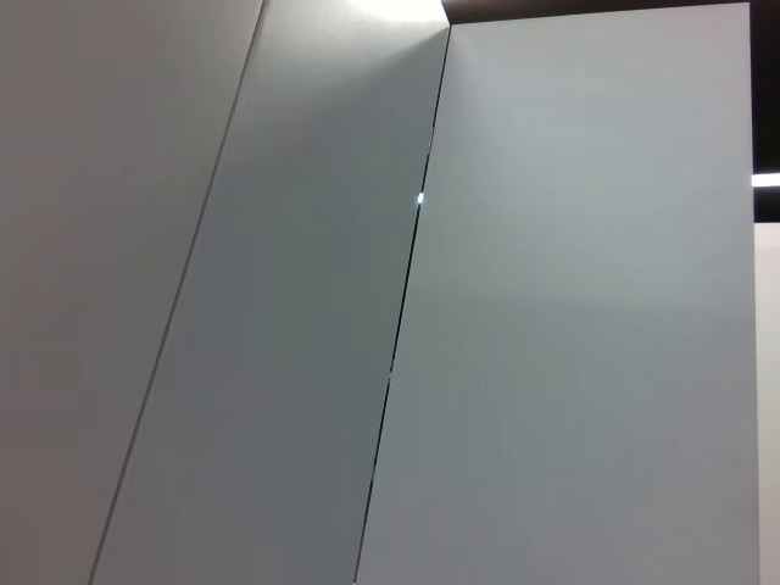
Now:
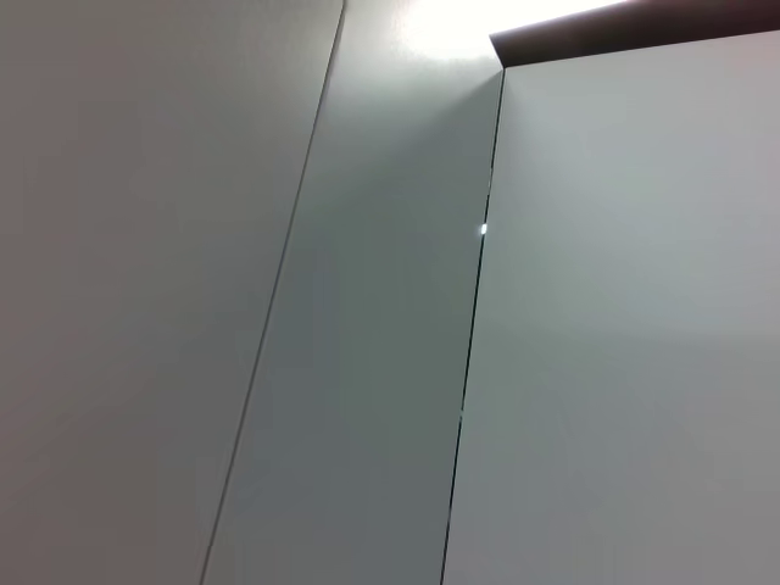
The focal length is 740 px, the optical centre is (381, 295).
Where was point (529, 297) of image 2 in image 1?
[463, 262]
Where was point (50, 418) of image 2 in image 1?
out of view
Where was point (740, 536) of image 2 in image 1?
[653, 503]
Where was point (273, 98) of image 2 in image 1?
[199, 28]
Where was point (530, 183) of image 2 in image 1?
[470, 146]
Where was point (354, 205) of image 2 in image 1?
[285, 153]
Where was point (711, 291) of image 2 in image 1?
[640, 263]
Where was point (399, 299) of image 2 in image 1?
[329, 255]
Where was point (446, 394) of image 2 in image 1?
[374, 355]
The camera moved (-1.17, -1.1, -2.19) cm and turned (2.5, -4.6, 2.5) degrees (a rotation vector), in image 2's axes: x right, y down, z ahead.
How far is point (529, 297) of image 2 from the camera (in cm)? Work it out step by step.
Match in image 1: (463, 262)
Lens distortion: small
Without the rotation = (463, 262) rotated by (-2.5, 4.6, -2.5) degrees = (523, 289)
Parallax in y = 289 − 297 = -8 px, too small to triangulate
Depth by eye ≈ 96.3 cm
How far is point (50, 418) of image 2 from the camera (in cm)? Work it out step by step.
Match in image 1: out of view, so can't triangulate
Depth by eye ≈ 41.6 cm
